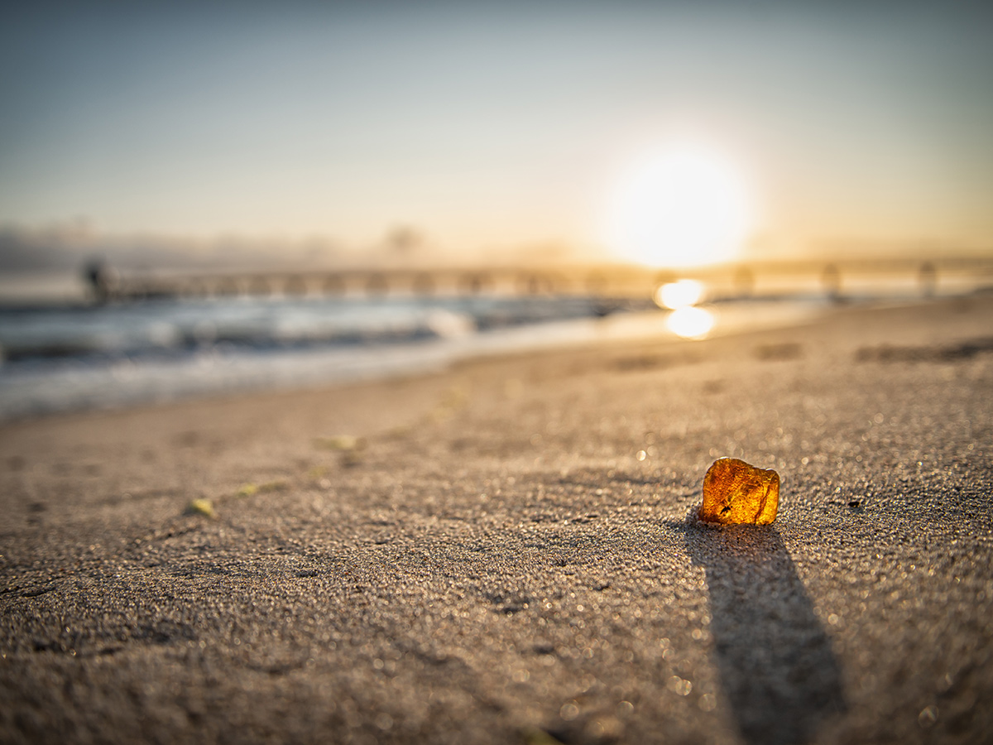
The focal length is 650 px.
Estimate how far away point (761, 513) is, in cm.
16.1
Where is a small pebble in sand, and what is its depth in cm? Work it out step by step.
Position in the image: (739, 493)
Endpoints: (703, 492), (779, 495)
Apparent size = sqrt((779 - 703)^2 + (495 - 492)^2) = 76 px
True size: about 1.9 cm
Distance from the camera = focal length * true size / apparent size = 650 * 1.9 / 76 = 16.2 cm
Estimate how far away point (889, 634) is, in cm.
11.6
